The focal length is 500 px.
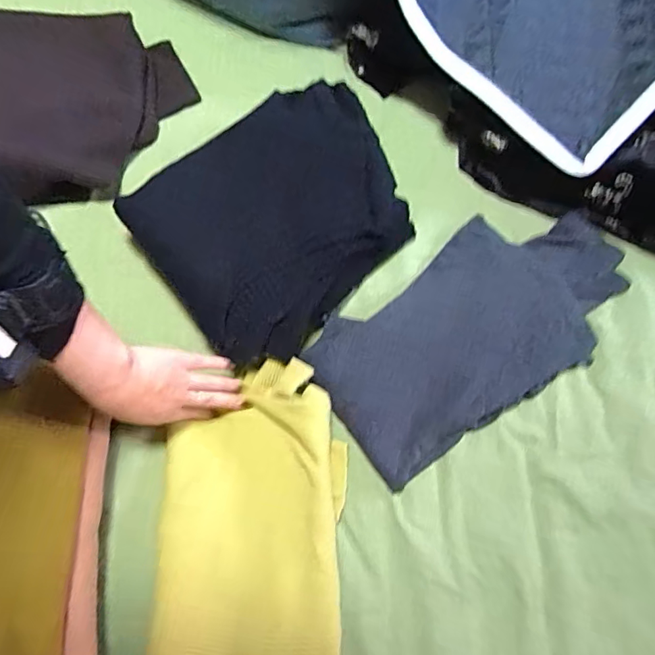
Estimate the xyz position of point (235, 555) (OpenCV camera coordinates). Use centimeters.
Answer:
(-8.5, 21.0, 45.8)

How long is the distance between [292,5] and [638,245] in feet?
1.754

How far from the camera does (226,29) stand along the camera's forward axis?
704 millimetres

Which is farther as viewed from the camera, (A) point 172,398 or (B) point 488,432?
(B) point 488,432

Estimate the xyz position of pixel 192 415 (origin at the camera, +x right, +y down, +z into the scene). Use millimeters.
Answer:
(-142, 93, 525)

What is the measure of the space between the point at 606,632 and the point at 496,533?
12.3cm

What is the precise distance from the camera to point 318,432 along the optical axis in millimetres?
489

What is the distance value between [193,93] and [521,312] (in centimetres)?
51.7

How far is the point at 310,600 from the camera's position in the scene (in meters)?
0.447

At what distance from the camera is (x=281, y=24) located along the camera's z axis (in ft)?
2.265

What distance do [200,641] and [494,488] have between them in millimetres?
312

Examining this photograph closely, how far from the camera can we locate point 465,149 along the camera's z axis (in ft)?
2.075

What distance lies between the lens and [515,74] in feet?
1.887

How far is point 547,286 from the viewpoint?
545 millimetres

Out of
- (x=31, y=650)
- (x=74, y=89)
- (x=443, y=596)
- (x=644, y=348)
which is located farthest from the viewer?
(x=74, y=89)

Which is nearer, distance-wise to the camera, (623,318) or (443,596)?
(443,596)

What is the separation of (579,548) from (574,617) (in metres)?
0.061

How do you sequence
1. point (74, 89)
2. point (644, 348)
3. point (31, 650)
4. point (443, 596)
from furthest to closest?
point (74, 89), point (644, 348), point (443, 596), point (31, 650)

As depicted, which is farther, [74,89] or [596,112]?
[74,89]

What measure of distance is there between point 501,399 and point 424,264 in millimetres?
178

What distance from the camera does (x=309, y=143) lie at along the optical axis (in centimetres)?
55.1

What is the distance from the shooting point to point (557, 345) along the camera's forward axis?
519 mm

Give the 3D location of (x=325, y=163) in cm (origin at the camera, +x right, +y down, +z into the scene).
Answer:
(-0.2, -17.4, 52.9)
